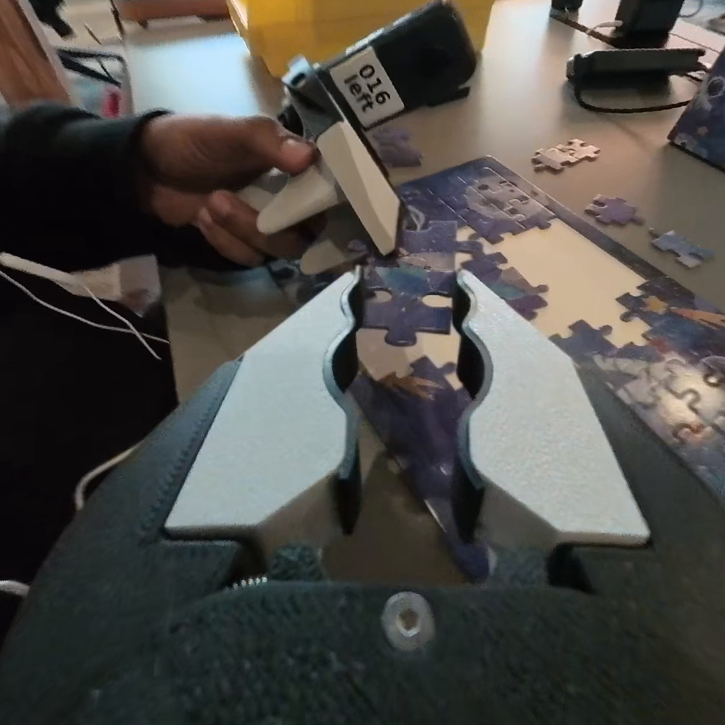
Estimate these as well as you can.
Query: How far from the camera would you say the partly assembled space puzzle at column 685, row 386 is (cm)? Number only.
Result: 21.9
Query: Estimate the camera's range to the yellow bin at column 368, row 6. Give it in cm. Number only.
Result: 43.1
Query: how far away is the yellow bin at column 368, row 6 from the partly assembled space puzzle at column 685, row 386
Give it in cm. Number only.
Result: 47.2
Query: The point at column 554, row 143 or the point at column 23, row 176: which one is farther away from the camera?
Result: point at column 554, row 143
